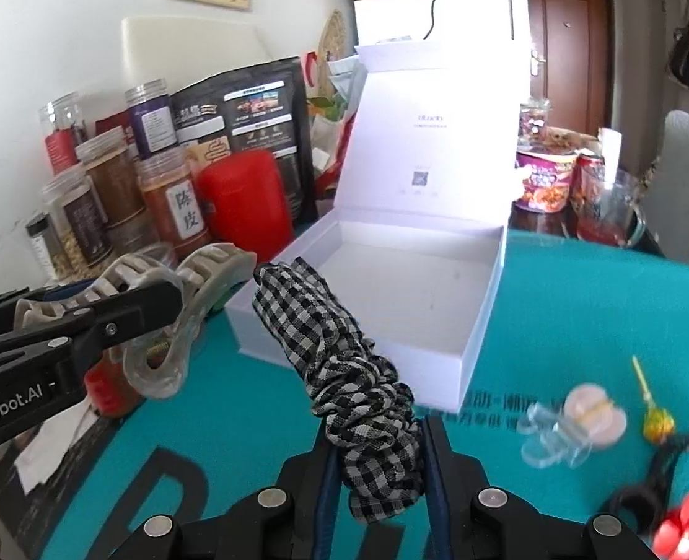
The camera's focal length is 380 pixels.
Prompt: Compute the depth of point (x=492, y=239) in camera coordinates. Use cm. Digits only.
Response: 40.7

Prompt: Could you tell me how far apart point (x=595, y=261) and point (x=149, y=531) really are? Use cm. Digits only.
Response: 48.8

Prompt: Tell me how far into the scene point (x=543, y=43) sits, measured from the camera. Use cm. Digits only.
Response: 280.2

Prompt: which one is more distant point (x=149, y=531) or point (x=250, y=358)
Response: point (x=250, y=358)

